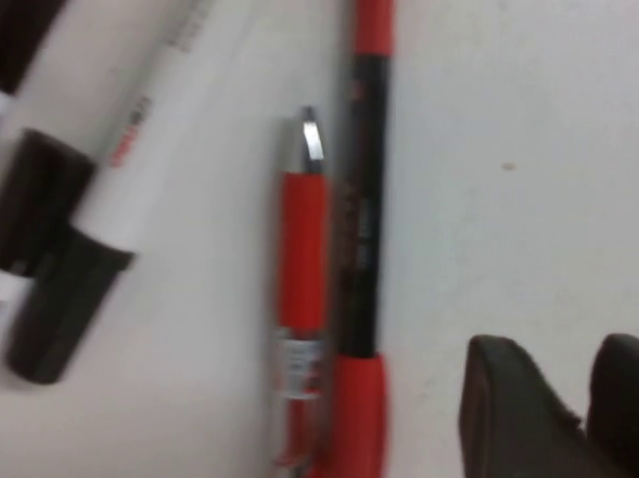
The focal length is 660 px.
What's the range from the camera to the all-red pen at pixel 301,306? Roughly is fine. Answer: Estimated at 16 centimetres.
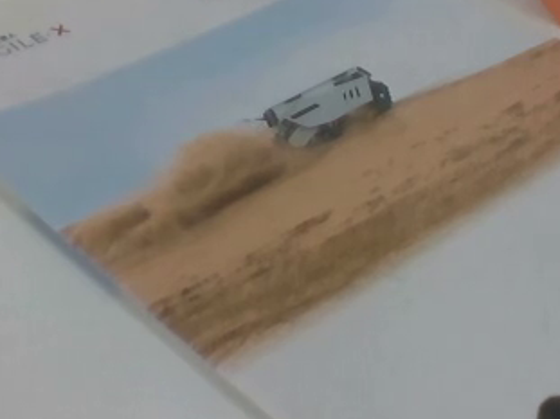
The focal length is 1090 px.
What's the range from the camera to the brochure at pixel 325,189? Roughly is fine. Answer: Estimated at 35 centimetres.
